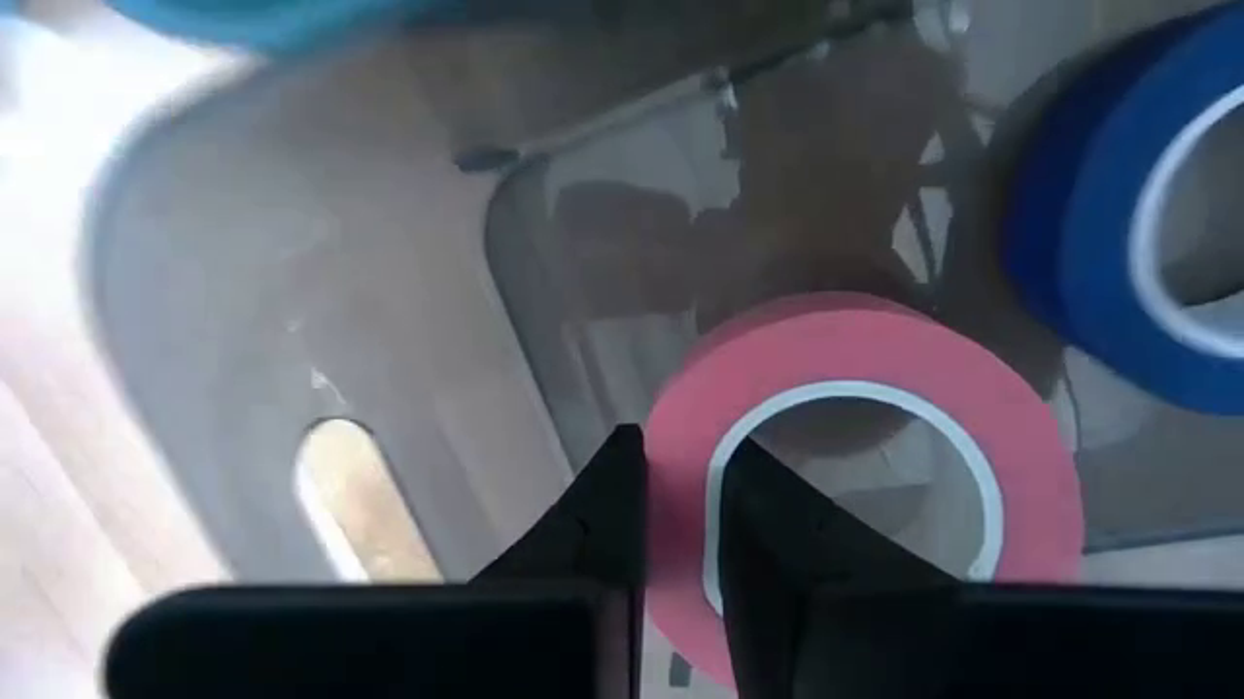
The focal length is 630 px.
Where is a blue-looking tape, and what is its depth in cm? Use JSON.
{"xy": [1163, 80], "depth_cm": 8.8}
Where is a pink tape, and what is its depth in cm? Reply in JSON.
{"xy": [819, 338], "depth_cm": 8.7}
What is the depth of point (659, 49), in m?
0.123
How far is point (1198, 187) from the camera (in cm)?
10.6
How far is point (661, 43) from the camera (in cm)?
12.3
